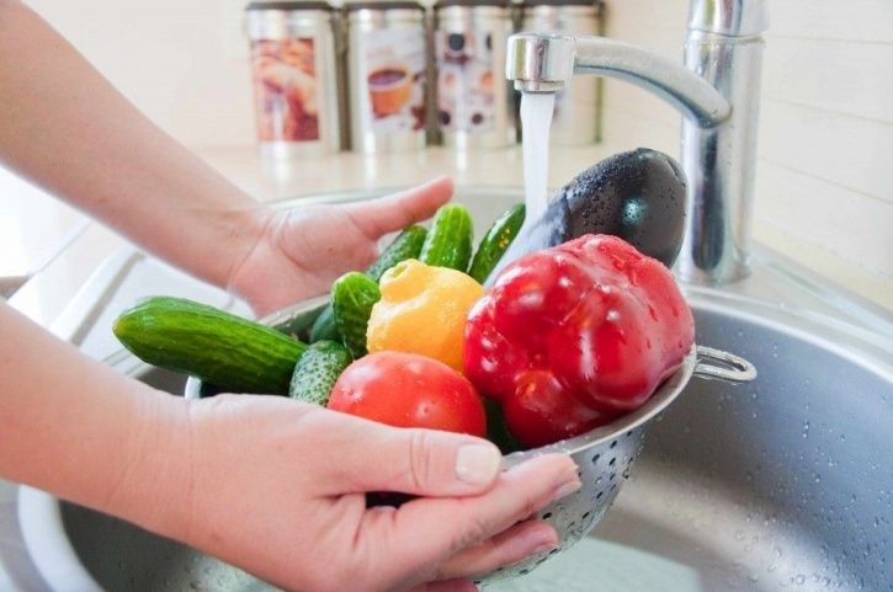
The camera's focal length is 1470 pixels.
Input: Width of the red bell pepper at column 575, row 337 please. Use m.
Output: About 0.086 m
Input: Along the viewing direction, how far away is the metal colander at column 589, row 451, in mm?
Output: About 666 mm
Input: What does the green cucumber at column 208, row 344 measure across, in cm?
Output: About 3.8 cm
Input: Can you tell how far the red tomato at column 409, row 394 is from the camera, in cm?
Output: About 68.9 cm
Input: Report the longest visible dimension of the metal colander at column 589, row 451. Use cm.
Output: About 26.7 cm
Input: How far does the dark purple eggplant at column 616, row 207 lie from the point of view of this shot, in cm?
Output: About 81.5 cm
